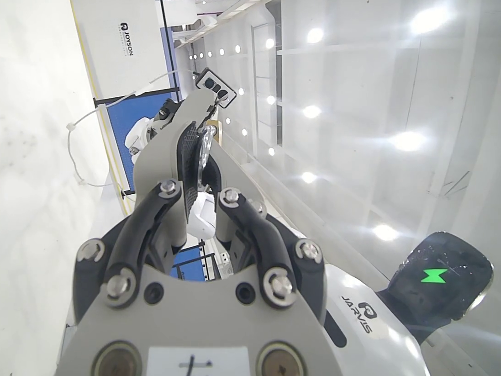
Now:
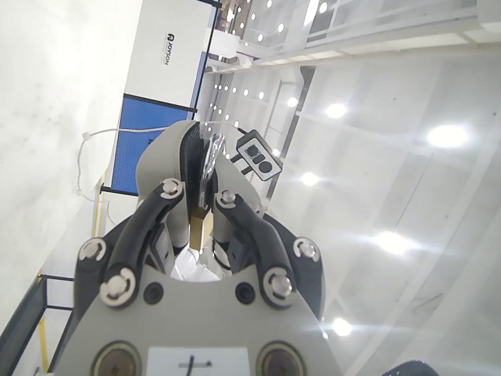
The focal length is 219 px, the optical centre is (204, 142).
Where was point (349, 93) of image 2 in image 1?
[321, 12]
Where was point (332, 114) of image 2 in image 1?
[311, 40]
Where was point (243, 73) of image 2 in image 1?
[212, 34]
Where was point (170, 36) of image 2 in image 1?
[123, 25]
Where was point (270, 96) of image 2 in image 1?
[246, 46]
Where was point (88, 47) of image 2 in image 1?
[31, 69]
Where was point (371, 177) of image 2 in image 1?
[369, 87]
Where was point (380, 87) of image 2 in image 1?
out of view
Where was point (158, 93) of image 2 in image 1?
[135, 86]
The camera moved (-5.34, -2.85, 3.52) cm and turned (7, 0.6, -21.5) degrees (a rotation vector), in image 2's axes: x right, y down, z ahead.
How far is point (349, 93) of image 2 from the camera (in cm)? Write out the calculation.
Same point in image 1: (321, 12)
Lens distortion: small
Corrected for the turn = (321, 12) rotated by (-7, -0.6, 21.5) degrees = (345, 93)
Shift in x = 345 - 349 = -4 px, too small to triangulate
Depth: about 658.6 cm
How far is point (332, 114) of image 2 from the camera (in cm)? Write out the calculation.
Same point in image 1: (311, 40)
Lens distortion: small
Corrected for the turn = (311, 40) rotated by (-7, -0.6, 21.5) degrees = (328, 114)
Shift in x = 328 - 332 = -4 px, too small to triangulate
Depth: about 705.9 cm
